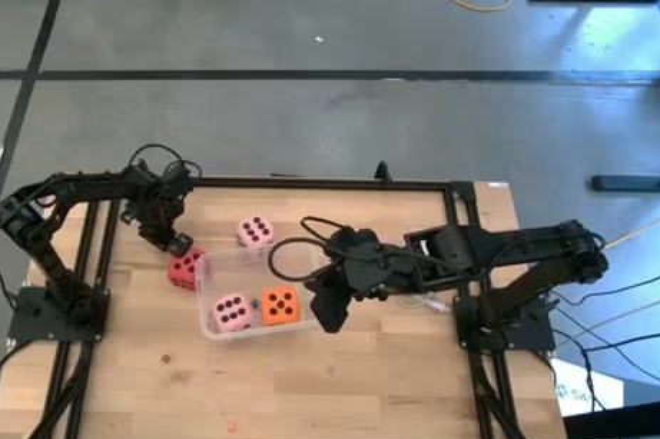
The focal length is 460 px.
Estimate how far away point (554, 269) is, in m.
0.719
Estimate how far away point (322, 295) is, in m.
0.652
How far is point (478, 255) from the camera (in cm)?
57.3
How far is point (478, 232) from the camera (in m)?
0.591
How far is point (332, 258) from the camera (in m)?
0.635
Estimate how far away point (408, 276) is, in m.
0.586
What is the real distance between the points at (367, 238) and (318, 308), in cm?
16.0
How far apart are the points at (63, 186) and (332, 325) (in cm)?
48.1
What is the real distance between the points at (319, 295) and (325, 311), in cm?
2.6
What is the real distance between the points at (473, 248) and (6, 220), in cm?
67.7
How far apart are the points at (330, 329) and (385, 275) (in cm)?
14.7
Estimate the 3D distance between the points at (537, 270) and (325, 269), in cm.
36.1
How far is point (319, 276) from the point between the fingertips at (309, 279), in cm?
1.8
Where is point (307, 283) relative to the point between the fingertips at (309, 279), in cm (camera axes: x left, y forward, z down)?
0.6, -1.9, 0.6
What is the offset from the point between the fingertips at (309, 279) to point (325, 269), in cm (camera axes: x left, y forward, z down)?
-2.4, -1.8, -1.7
